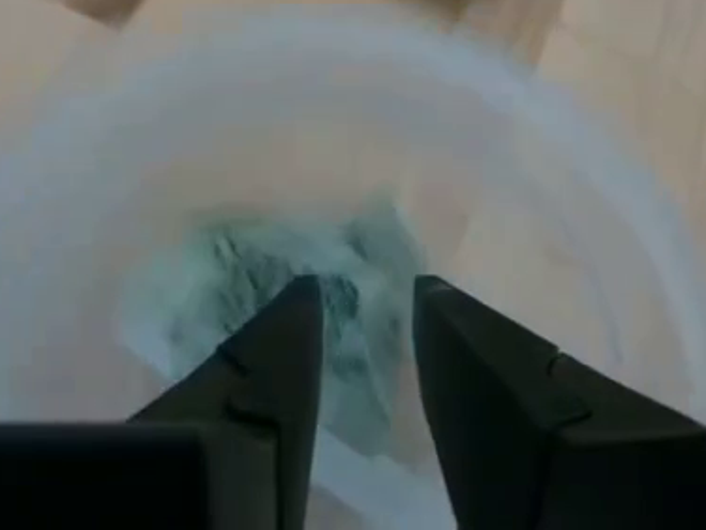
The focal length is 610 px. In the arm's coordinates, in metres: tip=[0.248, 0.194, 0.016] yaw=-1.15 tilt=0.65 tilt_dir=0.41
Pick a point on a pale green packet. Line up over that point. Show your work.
Pale green packet: pixel (246, 296)
Where the gripper would land: (357, 311)
Offset right in the picture ≈ -0.023 m
Offset up in the picture ≈ 0.003 m
Picture right, in the arm's axes = (cos(yaw), sin(yaw)) = (cos(-1.15), sin(-1.15)) = (0.408, -0.913)
Picture up, in the arm's axes = (-sin(yaw), cos(yaw)) = (0.913, 0.408)
Move = offset right * picture right + offset up * picture up = -0.023 * (0.408, -0.913) + 0.003 * (0.913, 0.408) = (-0.007, 0.022) m
New position = tip + move = (0.248, 0.194) + (-0.007, 0.022) = (0.241, 0.216) m
Length of the move = sqrt((-0.007)^2 + 0.022^2) = 0.023 m
Lined up already (within 0.02 m)? 0.023 >= 0.02, so no
